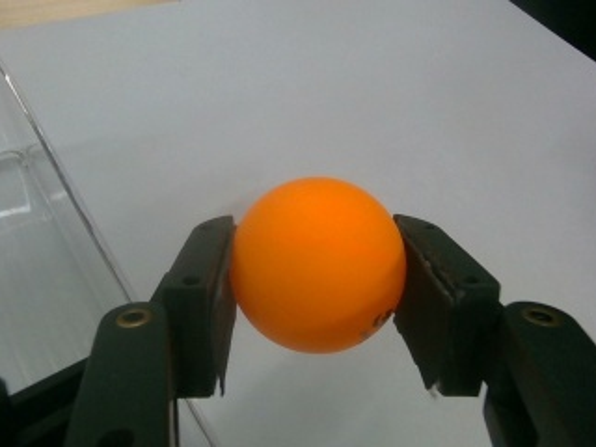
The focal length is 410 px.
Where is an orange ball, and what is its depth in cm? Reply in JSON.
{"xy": [319, 252], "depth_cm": 7.0}
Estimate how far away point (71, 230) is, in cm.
21.3
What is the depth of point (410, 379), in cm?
21.1
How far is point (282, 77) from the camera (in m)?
0.32
